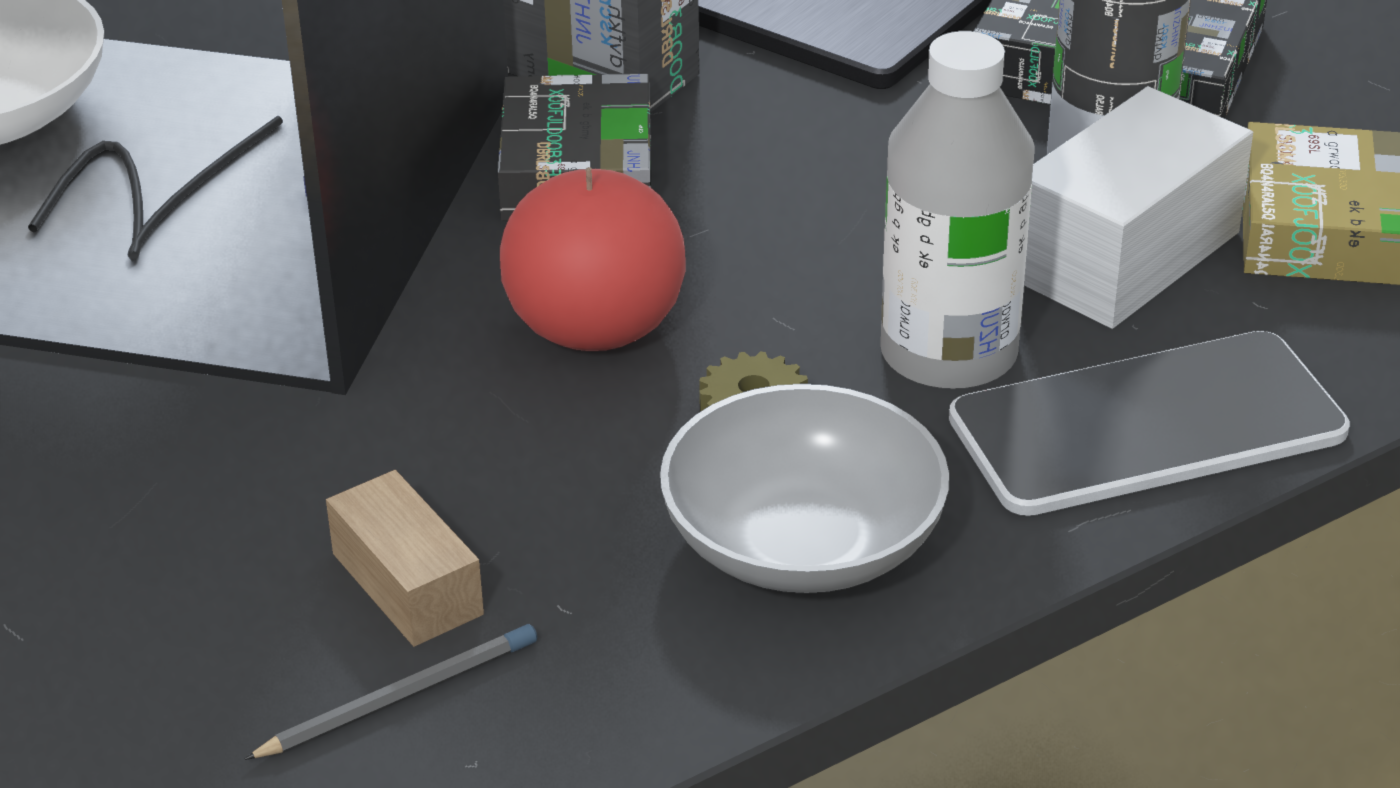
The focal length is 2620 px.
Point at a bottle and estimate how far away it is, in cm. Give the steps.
Pixel: (956, 222)
Edge pixels: (949, 387), (966, 32)
Size in pixels = sqrt((966 - 949)^2 + (387 - 32)^2) = 355 px
Real size: about 15.6 cm
Depth = focal length * real size / size in pixels = 2620 * 15.6 / 355 = 115.1 cm
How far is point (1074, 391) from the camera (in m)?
1.109
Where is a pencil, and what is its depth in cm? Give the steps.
Pixel: (397, 692)
Edge pixels: (245, 758), (535, 631)
Size in pixels = sqrt((535 - 245)^2 + (758 - 631)^2) = 317 px
Real size: about 12.0 cm
Depth = focal length * real size / size in pixels = 2620 * 12.0 / 317 = 99.2 cm
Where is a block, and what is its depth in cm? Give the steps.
Pixel: (405, 557)
Edge pixels: (348, 490), (463, 623)
Size in pixels = sqrt((463 - 348)^2 + (623 - 490)^2) = 176 px
Real size: about 7.2 cm
Depth = focal length * real size / size in pixels = 2620 * 7.2 / 176 = 107.2 cm
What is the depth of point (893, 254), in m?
1.102
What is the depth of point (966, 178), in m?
1.059
